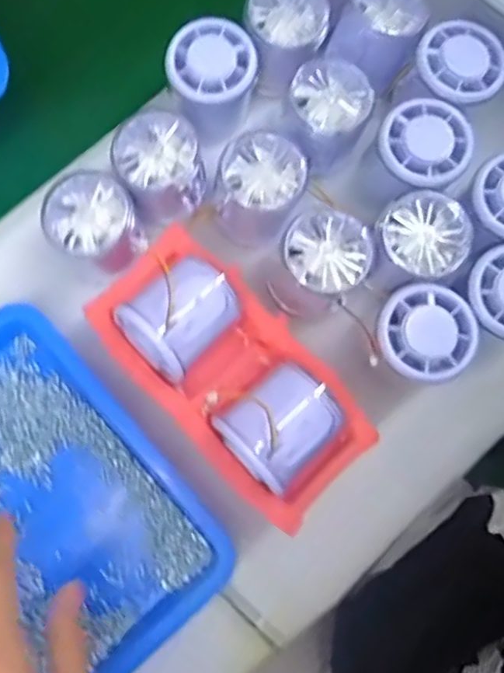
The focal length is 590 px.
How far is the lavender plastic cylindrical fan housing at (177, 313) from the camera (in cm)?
35.8
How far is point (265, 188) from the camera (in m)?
0.37
